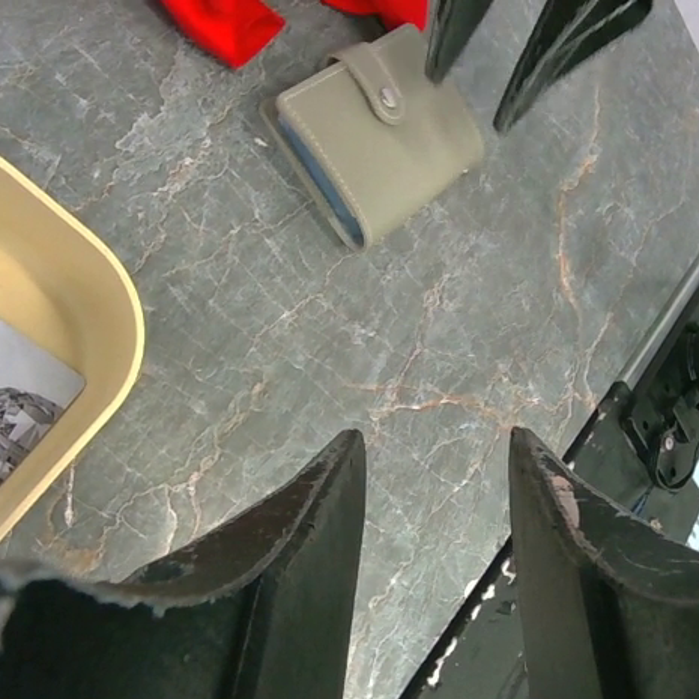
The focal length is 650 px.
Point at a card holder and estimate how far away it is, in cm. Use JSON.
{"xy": [378, 136], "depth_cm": 29.6}
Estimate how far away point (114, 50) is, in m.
0.25
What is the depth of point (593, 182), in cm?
44.2
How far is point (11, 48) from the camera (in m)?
0.23
